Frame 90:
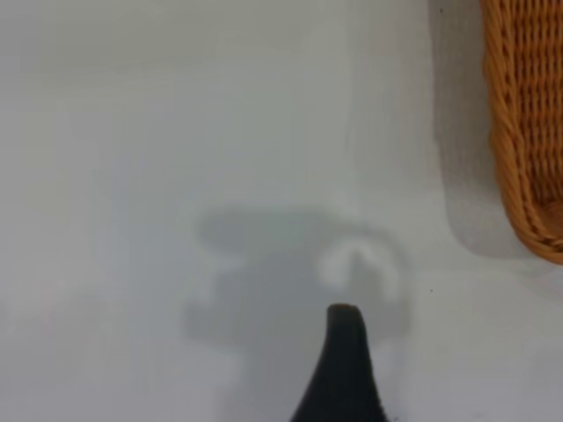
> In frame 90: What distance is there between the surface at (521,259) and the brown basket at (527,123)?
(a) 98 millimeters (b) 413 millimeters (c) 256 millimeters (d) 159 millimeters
a
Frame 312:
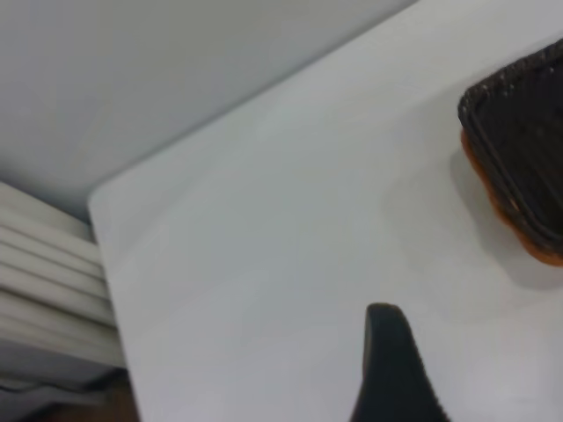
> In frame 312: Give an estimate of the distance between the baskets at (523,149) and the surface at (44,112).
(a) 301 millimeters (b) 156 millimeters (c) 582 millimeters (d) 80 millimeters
c
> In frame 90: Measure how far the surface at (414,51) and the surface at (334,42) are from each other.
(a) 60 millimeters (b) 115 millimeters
a
